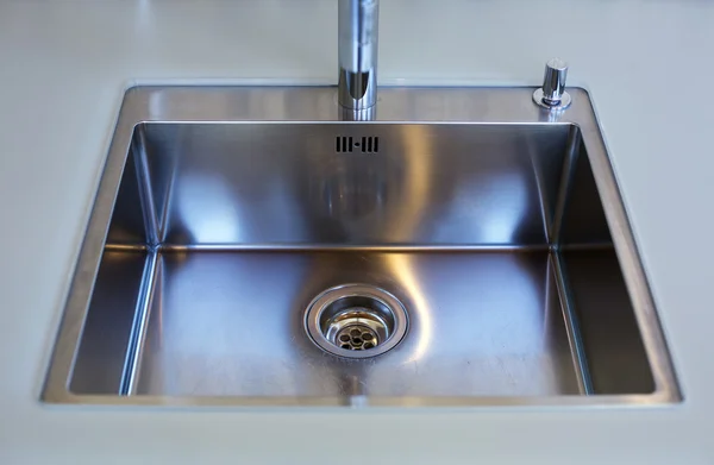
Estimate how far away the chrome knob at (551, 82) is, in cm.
110.4
